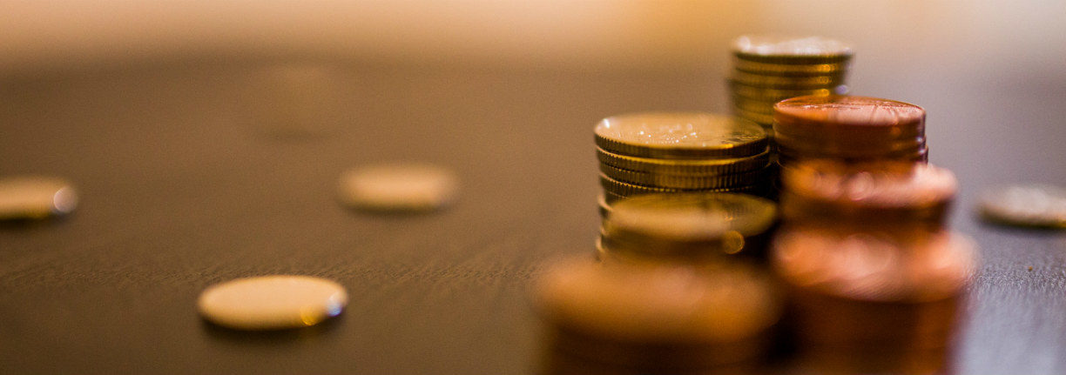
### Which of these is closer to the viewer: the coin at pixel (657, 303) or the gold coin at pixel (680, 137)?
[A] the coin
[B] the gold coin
[A] the coin

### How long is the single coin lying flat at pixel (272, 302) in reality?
1.9 centimeters.

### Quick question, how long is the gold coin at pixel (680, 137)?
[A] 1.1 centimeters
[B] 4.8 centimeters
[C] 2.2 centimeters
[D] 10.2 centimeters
[C] 2.2 centimeters

